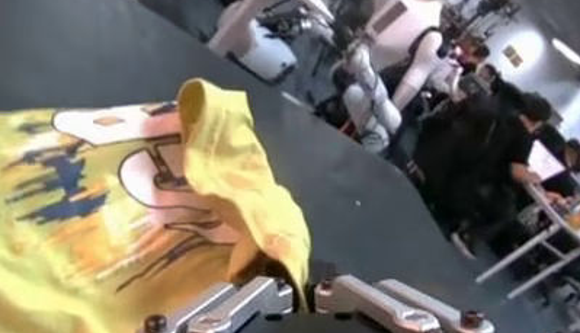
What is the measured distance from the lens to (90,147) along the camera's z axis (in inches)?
12.28

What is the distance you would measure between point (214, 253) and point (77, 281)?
8.1 cm

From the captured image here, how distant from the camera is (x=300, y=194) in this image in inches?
20.17

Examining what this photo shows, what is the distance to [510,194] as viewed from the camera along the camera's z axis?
316.3 centimetres

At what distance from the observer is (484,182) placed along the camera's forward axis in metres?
3.120

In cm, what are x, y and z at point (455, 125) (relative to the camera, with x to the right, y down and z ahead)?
(111.9, -27.6, 324.1)

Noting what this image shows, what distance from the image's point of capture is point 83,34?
410mm

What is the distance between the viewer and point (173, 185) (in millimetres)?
329

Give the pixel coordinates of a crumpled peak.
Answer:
[236,179]

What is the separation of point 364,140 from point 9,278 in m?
2.062

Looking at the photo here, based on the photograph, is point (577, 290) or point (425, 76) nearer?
point (425, 76)

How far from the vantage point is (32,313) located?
23.2 cm

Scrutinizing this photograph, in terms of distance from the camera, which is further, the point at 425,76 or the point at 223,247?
the point at 425,76

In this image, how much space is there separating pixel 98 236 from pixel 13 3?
0.220 meters

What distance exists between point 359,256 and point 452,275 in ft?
0.801

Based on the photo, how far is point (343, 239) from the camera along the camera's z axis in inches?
20.35

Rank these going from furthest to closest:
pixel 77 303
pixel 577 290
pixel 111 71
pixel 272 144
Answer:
pixel 577 290, pixel 272 144, pixel 111 71, pixel 77 303

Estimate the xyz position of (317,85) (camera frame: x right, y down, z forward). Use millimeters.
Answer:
(226, -674, 3952)
